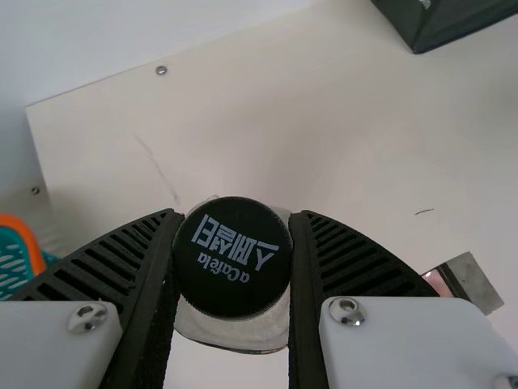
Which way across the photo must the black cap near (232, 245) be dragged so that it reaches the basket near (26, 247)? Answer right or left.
Left

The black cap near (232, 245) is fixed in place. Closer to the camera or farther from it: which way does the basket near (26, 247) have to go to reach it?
Closer

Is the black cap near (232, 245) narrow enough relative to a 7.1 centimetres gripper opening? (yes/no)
Yes

